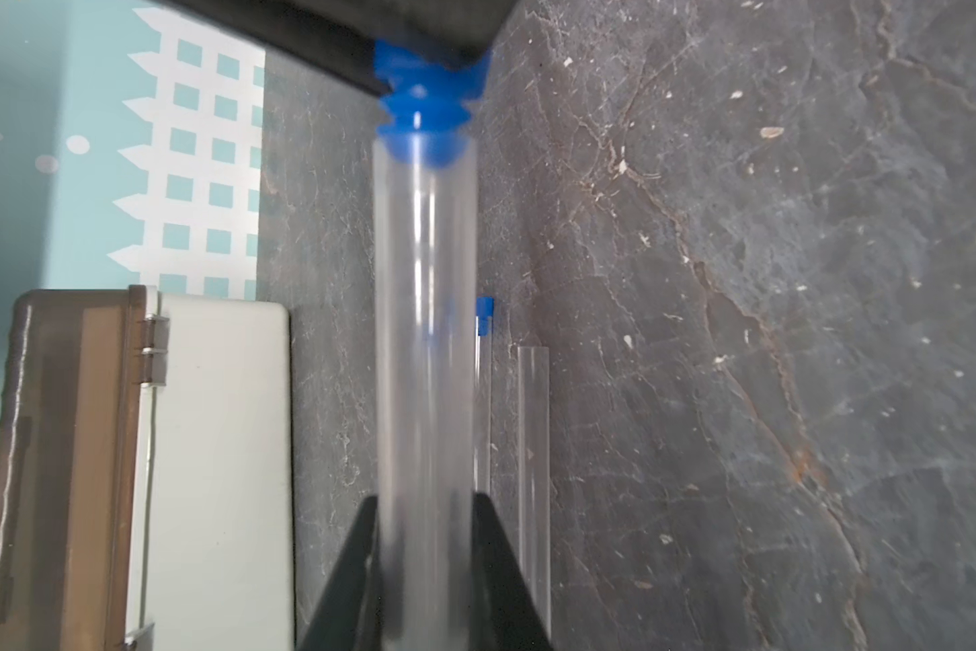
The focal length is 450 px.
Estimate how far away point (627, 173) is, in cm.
19.8
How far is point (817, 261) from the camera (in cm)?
14.5
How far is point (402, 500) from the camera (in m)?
0.066
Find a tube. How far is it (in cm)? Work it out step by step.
Position in the image: (415, 505)
Endpoints: (376, 362), (472, 362)
Span in pixels = 472 - 376 = 96 px
True span ≈ 1.4 cm
Depth = focal length × true span / span in pixels = 450 × 1.4 / 96 = 6.6 cm
